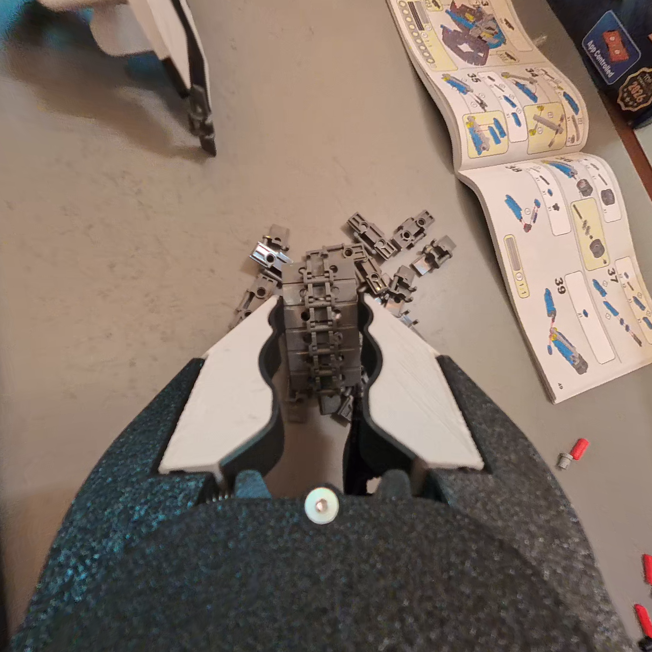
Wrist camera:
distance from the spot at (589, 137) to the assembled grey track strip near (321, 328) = 0.320 meters.
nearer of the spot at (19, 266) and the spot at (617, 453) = The spot at (19, 266).
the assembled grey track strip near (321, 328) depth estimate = 0.141 meters.
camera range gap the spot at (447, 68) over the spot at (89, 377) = 0.081 meters.
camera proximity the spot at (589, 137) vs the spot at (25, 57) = The spot at (25, 57).
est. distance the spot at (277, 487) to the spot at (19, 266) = 0.187 meters.
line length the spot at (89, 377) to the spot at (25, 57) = 0.210 meters.
